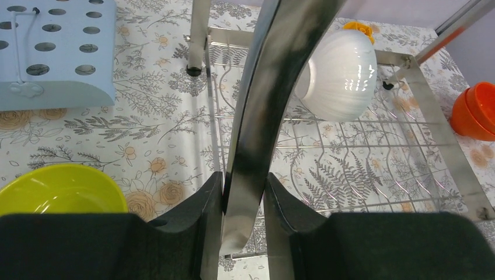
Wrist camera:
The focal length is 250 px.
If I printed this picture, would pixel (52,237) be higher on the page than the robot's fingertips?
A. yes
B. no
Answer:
B. no
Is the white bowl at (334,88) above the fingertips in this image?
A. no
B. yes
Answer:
B. yes
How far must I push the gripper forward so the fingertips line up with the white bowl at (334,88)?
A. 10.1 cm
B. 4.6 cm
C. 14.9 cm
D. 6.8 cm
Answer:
C. 14.9 cm
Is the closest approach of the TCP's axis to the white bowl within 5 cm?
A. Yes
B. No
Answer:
B. No
